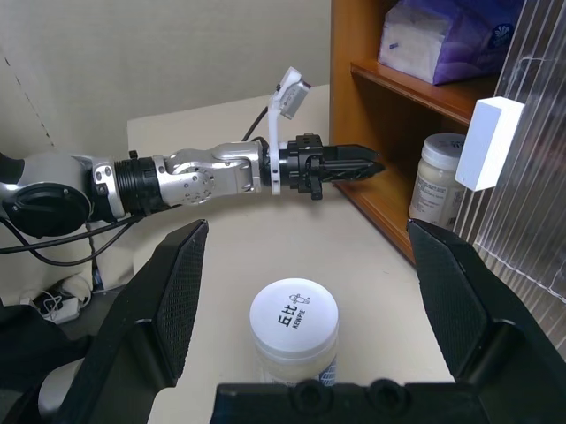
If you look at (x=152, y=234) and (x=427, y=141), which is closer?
(x=427, y=141)

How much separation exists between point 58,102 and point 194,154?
0.718 metres

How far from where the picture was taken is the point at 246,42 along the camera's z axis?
92.5 cm

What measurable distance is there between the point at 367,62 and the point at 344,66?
0.023 m

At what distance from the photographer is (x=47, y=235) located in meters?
0.307

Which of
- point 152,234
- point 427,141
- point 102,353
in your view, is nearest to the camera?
point 102,353

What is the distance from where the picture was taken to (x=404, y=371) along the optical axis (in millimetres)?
272

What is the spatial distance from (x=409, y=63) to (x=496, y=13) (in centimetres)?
6.8

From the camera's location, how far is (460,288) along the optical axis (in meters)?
0.077

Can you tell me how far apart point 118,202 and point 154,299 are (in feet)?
0.925

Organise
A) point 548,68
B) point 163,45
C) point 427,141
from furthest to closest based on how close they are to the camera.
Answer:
1. point 163,45
2. point 427,141
3. point 548,68

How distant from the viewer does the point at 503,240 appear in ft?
0.712

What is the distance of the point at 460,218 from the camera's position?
0.244 metres

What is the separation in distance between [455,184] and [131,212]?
0.298m

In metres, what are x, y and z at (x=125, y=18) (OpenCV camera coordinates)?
(-0.358, -0.452, 0.806)

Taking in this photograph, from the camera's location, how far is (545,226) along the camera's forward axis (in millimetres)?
191

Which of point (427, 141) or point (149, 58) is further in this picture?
point (149, 58)

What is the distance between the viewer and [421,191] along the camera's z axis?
0.328m

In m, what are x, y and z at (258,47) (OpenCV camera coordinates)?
(-0.053, -0.448, 0.943)

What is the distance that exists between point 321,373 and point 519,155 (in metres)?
0.163

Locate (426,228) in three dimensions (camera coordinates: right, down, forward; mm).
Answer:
(42, 5, 99)

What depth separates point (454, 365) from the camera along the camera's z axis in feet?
0.256

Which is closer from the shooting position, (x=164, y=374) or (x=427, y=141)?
(x=164, y=374)
